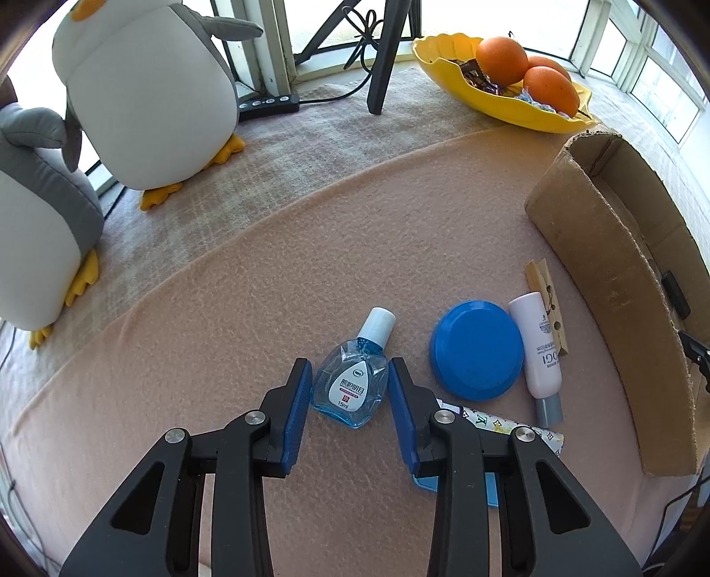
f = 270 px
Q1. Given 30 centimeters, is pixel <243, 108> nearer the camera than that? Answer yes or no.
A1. yes

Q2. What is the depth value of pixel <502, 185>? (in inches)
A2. approx. 6.6 inches

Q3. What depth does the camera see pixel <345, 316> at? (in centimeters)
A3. approx. 13.6 centimeters

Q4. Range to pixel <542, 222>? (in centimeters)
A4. approx. 14.2 centimeters

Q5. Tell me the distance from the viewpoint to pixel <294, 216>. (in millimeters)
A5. approx. 159 millimeters

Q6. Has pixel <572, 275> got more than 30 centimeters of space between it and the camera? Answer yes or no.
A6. no

